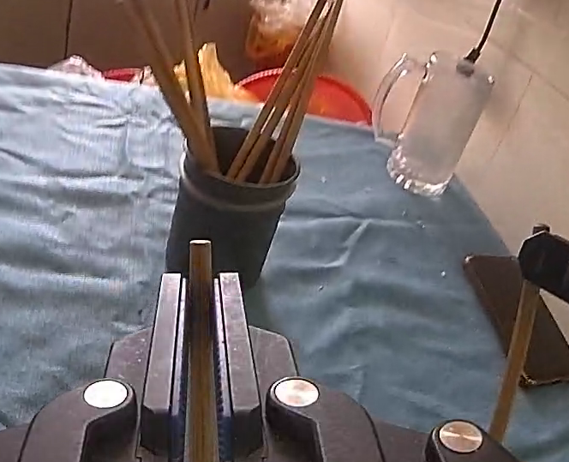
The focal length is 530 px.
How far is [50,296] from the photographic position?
335 millimetres

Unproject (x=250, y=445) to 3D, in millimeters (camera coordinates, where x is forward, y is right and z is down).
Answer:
(80, -4, 35)

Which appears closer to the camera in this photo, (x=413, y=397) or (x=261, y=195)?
(x=261, y=195)

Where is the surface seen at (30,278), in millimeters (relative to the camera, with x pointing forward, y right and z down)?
(340, -176, 37)

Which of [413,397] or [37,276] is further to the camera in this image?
[413,397]

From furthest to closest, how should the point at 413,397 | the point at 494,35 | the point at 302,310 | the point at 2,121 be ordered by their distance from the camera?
the point at 494,35, the point at 2,121, the point at 302,310, the point at 413,397

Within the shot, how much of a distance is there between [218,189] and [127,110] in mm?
278

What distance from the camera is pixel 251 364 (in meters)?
0.094

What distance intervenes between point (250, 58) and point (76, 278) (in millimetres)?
1113

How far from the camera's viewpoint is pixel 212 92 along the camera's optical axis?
917mm

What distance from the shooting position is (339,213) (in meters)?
0.527

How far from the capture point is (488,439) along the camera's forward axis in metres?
0.076

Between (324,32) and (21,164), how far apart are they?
0.288m

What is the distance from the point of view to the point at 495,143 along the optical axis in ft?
2.498

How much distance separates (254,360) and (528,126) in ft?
2.357

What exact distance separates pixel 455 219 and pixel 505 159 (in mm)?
221

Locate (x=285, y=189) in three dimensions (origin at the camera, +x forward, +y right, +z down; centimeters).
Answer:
(35.1, 0.1, -2.8)

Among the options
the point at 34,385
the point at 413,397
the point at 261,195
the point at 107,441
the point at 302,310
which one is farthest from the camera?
the point at 302,310

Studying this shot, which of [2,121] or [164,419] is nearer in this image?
[164,419]

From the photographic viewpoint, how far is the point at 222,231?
0.354 metres

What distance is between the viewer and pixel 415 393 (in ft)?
1.239

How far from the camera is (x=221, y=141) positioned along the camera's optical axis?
1.255 ft

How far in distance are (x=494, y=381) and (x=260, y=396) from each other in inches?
15.07
